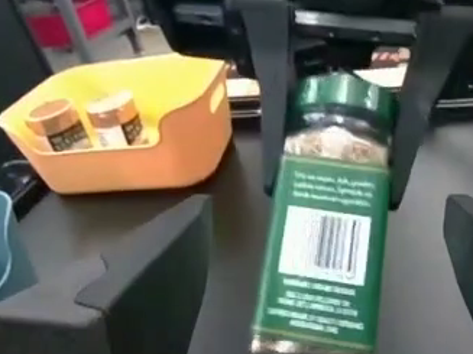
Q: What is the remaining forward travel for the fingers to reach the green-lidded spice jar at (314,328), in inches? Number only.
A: 1
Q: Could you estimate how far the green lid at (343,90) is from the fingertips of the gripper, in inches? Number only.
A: 3
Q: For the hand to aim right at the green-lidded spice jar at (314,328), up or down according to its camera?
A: down
